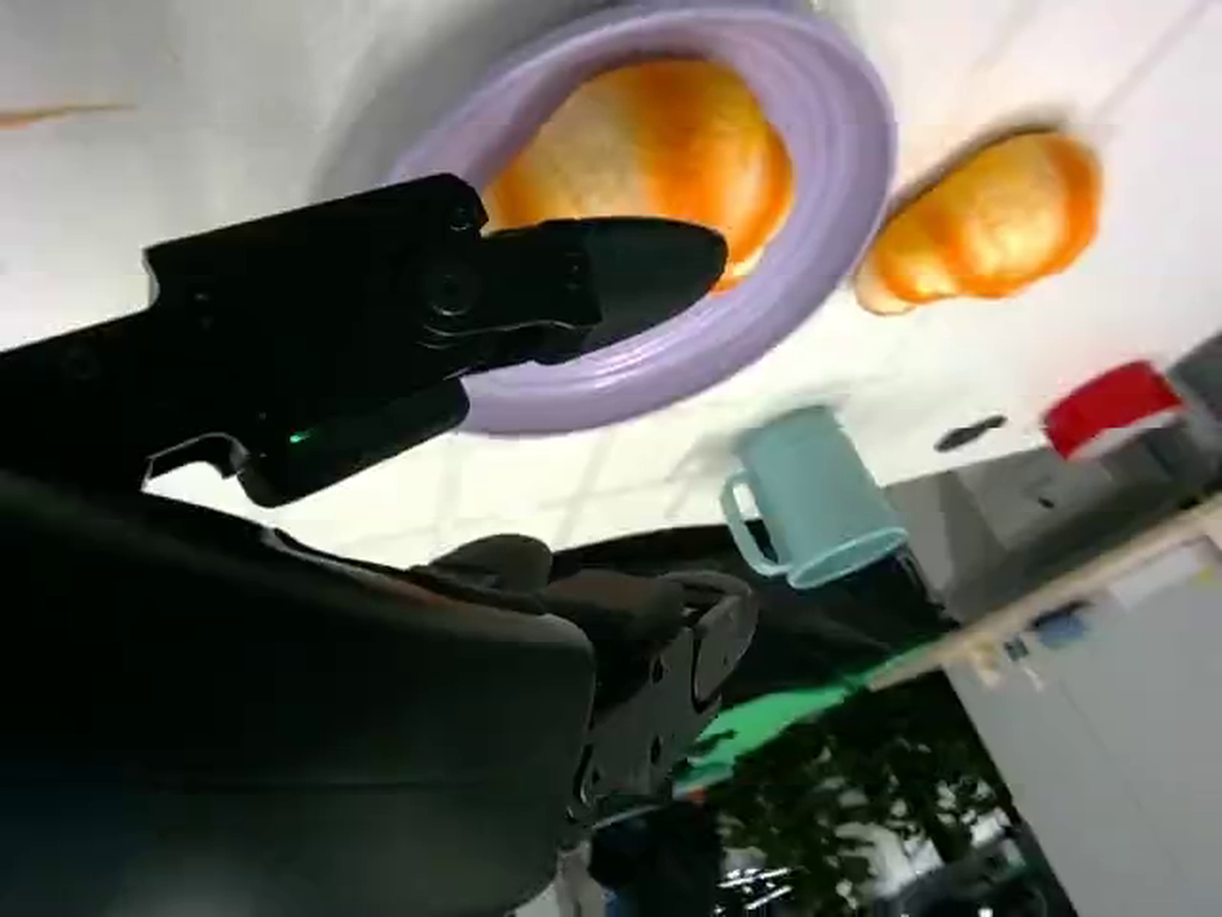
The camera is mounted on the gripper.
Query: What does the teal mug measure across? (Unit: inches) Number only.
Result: 3.6
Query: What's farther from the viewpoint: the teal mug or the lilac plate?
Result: teal mug
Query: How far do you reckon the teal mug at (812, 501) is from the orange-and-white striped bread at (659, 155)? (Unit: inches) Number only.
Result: 11.2
